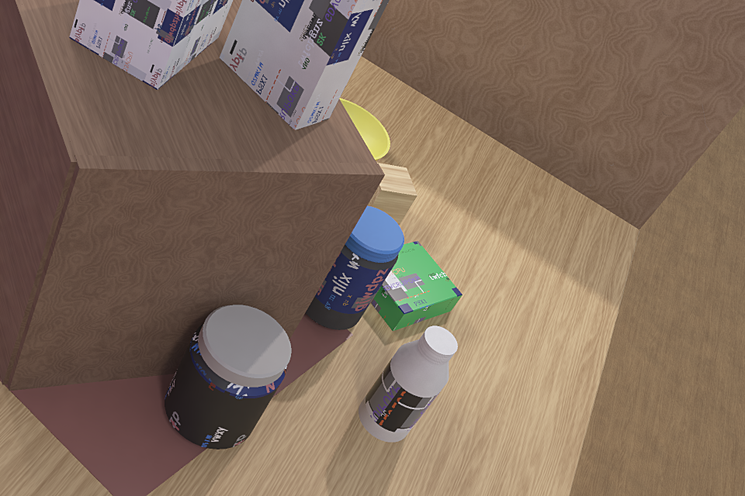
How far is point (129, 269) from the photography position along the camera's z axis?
692 millimetres

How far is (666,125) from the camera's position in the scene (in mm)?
1268

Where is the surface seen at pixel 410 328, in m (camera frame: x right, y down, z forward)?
(0.037, 0.079, 0.976)

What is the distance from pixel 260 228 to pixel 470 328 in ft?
1.182

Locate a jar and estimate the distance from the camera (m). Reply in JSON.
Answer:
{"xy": [358, 271], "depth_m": 0.872}

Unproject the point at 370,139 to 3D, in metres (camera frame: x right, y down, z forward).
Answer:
(-0.002, -0.125, 1.151)

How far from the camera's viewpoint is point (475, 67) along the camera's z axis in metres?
1.318

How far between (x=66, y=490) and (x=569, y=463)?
0.465m

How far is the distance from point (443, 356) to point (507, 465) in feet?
0.530

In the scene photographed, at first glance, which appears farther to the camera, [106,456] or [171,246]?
[106,456]

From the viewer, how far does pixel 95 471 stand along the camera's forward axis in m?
0.725

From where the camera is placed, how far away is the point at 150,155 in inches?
25.11

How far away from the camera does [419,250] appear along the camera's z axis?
102.3 cm

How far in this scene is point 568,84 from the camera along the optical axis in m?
1.285

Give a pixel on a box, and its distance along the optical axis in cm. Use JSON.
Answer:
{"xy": [414, 289], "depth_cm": 97.7}

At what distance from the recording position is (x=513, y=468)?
0.904 metres

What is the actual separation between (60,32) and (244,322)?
245mm

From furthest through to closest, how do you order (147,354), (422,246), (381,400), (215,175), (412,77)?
(412,77)
(422,246)
(381,400)
(147,354)
(215,175)

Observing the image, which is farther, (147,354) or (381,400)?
(381,400)
